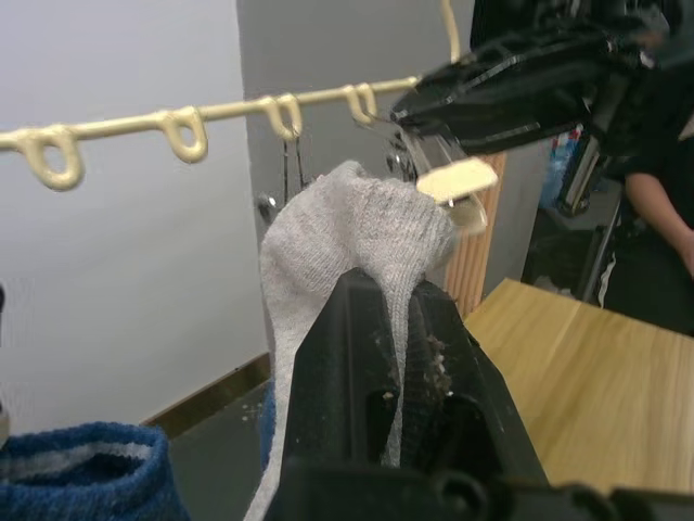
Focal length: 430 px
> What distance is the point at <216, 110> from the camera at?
11.7 centimetres
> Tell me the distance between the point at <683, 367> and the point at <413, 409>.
47.0 centimetres
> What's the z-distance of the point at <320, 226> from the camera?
11.0 centimetres
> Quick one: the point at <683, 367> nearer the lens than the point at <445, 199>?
no
